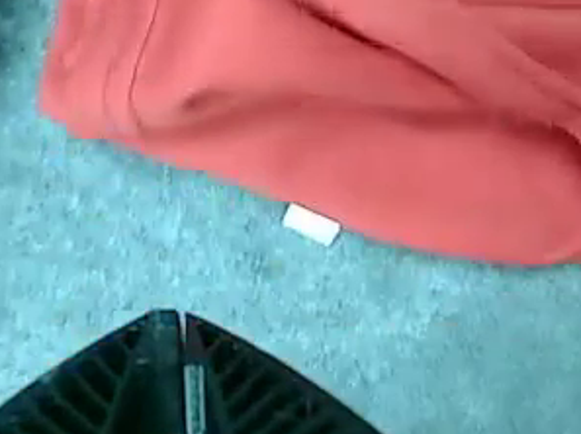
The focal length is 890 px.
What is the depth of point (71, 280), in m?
0.244
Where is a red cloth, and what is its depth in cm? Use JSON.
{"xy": [462, 0], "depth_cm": 22.0}
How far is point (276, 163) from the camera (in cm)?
22.5
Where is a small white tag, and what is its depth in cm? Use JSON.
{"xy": [306, 221], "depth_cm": 24.1}
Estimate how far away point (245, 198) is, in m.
0.240
